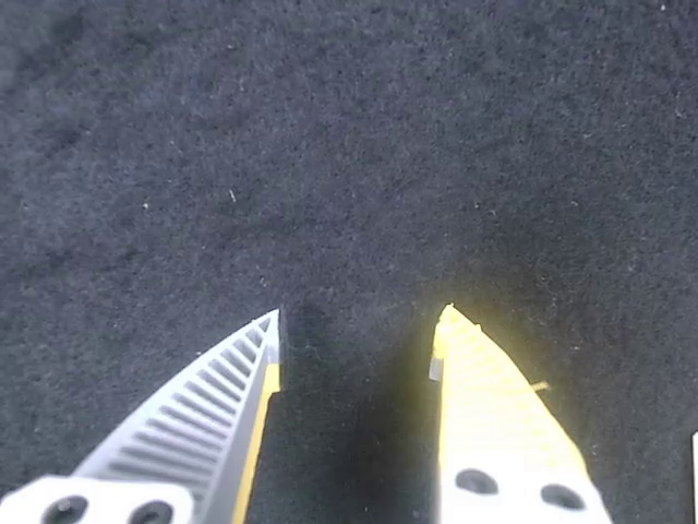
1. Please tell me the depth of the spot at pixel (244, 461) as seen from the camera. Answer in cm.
8.5 centimeters.
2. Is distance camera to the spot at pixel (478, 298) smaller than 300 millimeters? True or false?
True.
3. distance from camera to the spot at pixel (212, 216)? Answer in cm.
12.9 centimeters.
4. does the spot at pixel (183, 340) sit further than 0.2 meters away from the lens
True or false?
False.
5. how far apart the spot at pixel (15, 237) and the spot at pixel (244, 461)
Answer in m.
0.084 meters.
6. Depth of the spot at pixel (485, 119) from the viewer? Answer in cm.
13.8 centimeters.
